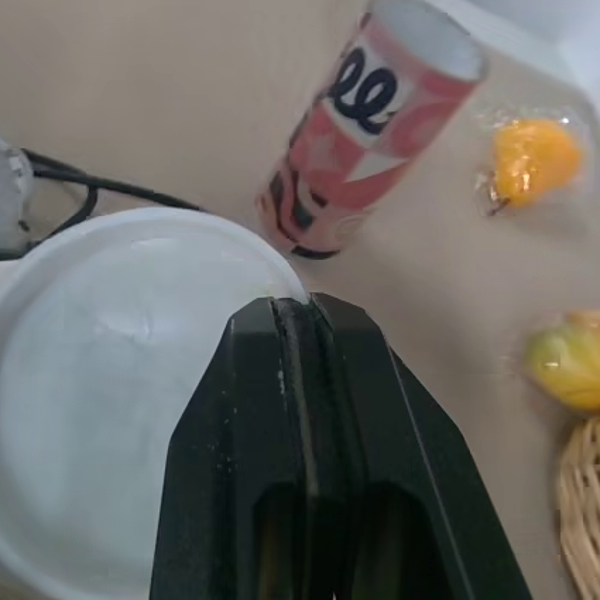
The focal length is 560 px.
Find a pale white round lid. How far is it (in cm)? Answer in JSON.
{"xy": [79, 367], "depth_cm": 10.3}
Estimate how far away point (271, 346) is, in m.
0.073
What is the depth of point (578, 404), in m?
0.360
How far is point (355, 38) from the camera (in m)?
0.285
